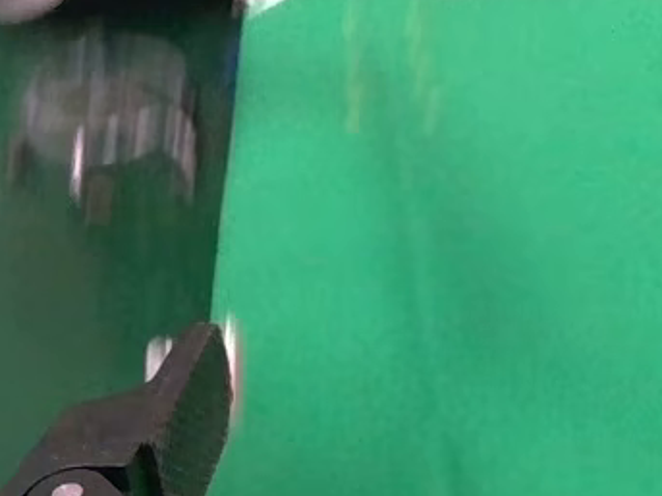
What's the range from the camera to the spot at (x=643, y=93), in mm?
About 788 millimetres.

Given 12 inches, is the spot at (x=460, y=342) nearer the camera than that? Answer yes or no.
No.

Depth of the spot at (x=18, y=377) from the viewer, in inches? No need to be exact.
About 51 inches.

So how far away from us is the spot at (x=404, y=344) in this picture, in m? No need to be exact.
About 0.61 metres.

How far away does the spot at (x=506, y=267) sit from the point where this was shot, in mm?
About 653 millimetres.

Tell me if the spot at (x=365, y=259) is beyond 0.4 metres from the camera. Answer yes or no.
Yes.

